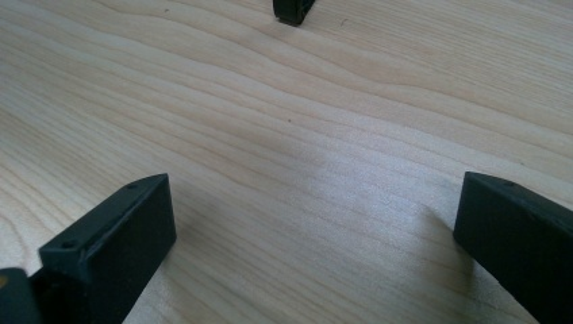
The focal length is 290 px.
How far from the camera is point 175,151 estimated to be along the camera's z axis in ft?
0.455

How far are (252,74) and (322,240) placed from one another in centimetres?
9.3

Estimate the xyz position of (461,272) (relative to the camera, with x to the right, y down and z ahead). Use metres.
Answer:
(0.068, 0.043, 0.113)

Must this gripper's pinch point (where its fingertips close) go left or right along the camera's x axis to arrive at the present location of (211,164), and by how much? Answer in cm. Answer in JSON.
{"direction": "left", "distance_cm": 4.3}

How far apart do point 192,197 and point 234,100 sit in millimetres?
54

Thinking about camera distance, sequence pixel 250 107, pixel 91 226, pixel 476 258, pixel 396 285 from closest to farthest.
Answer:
1. pixel 91 226
2. pixel 476 258
3. pixel 396 285
4. pixel 250 107

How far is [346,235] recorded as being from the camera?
0.392 feet

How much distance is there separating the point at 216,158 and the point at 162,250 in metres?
0.059

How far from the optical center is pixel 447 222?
0.399 ft

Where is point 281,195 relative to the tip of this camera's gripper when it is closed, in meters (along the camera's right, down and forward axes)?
(-0.011, 0.008, 0.015)

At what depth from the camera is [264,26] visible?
17.4 centimetres

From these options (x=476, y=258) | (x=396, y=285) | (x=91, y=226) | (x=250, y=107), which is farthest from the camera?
(x=250, y=107)

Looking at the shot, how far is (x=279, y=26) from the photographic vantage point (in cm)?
17.4

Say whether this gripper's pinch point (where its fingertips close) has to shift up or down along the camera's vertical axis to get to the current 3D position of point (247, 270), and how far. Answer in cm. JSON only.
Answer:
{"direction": "down", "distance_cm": 3.6}

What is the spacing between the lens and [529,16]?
0.176 meters

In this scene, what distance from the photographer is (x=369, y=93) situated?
150mm

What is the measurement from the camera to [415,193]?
4.98 inches

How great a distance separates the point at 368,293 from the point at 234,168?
2.97 inches

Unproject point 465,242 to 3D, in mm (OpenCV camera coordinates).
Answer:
(60, 27, 98)

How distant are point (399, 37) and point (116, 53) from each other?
0.533 ft

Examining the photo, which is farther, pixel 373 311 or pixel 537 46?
pixel 537 46

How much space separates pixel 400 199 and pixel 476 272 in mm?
38

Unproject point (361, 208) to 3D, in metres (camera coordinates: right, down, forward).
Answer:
(0.032, 0.020, 0.124)

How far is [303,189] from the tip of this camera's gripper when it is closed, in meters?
0.017

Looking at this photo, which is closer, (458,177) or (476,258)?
(476,258)

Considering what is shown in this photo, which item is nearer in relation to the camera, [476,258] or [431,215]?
[476,258]

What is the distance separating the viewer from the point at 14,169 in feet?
0.452
